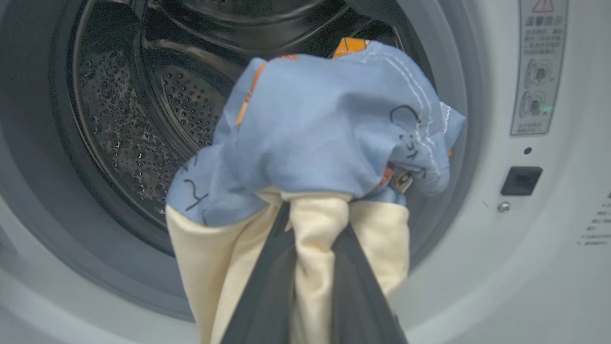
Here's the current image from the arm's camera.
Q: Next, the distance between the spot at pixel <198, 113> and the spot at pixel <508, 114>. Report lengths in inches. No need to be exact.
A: approximately 21 inches
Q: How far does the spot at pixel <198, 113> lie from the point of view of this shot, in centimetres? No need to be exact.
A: approximately 55 centimetres
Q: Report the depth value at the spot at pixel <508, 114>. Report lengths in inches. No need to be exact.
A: approximately 6 inches
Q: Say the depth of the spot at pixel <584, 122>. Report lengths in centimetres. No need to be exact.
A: approximately 14 centimetres
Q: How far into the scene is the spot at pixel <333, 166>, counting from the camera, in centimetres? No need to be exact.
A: approximately 8 centimetres
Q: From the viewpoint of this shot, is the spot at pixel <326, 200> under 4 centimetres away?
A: no
